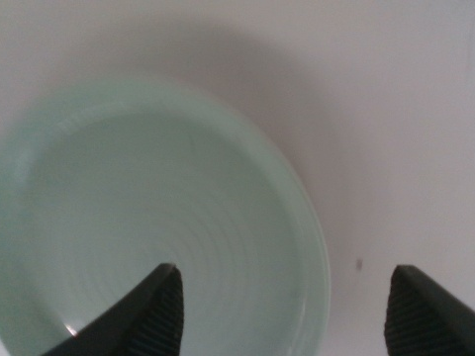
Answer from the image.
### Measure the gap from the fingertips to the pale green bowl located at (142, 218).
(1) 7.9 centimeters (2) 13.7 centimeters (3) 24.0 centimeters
(2)

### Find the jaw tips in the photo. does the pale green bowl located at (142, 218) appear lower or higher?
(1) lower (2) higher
(2)

